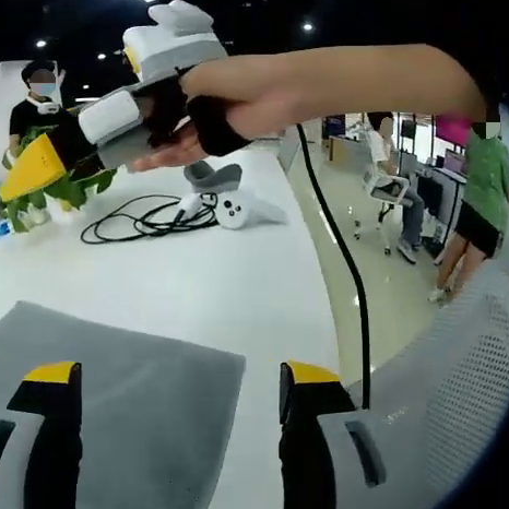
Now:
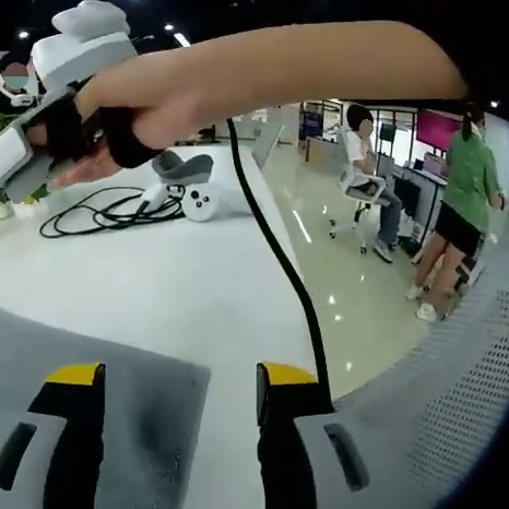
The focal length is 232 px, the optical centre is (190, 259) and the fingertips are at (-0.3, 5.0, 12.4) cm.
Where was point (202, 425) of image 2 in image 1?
[237, 410]
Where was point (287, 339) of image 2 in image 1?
[318, 338]
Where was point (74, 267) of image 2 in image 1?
[120, 271]
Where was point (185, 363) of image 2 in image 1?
[222, 352]
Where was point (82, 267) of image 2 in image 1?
[127, 271]
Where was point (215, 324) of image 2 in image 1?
[250, 321]
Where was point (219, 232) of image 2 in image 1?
[250, 238]
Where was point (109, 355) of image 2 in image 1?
[155, 348]
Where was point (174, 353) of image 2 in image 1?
[212, 344]
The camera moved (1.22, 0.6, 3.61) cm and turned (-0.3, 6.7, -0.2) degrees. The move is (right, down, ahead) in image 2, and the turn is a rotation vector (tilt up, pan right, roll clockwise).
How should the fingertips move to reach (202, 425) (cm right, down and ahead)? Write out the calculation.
In image 1: (237, 410)
Lens distortion: too large to triangulate
Estimated depth ≈ 13.0 cm
Right of the camera ≈ 0.8 cm
Down from the camera ≈ 11.4 cm
Offset = (right, down, depth) − fingertips = (0.8, 11.4, 13.0) − (-0.3, 5.0, 12.4) = (1.1, 6.4, 0.6) cm
Between the fingers? no
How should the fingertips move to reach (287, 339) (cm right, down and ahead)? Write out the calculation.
In image 1: (318, 338)
Lens distortion: too large to triangulate
Estimated depth ≈ 18.9 cm
Right of the camera ≈ 8.9 cm
Down from the camera ≈ 7.2 cm
Offset = (right, down, depth) − fingertips = (8.9, 7.2, 18.9) − (-0.3, 5.0, 12.4) = (9.2, 2.2, 6.5) cm
Between the fingers? no
